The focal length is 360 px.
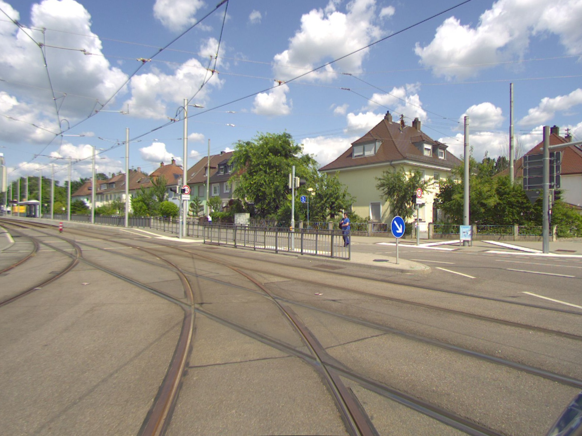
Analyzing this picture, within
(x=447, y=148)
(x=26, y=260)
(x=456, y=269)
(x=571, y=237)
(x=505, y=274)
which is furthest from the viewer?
(x=447, y=148)

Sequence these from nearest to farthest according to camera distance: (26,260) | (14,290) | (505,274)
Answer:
1. (14,290)
2. (505,274)
3. (26,260)

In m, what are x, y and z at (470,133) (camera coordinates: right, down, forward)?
(11.05, -5.03, 21.90)

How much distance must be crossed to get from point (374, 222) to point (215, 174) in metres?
30.3

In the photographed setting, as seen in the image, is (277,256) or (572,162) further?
(572,162)

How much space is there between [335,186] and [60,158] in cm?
2203

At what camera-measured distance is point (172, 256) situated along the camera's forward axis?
1276cm

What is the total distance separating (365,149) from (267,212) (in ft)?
37.0

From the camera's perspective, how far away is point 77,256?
1287 cm

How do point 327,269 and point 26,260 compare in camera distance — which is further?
point 26,260

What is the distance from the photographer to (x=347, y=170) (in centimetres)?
3522

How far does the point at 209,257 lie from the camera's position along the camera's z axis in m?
12.6

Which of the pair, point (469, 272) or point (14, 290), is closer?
point (14, 290)

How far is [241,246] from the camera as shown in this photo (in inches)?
643

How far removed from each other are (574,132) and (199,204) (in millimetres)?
48016

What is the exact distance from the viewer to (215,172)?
5389cm

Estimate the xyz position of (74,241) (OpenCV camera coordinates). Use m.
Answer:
(-11.37, 1.19, 19.31)

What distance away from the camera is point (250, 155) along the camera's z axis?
37301 mm

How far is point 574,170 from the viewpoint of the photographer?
35.0 metres

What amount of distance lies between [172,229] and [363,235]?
1426 centimetres

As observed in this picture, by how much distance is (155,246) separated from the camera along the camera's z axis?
55.3 ft

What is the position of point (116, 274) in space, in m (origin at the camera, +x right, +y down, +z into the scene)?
(-4.25, 1.34, 8.98)

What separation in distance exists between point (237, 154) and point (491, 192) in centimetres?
2320
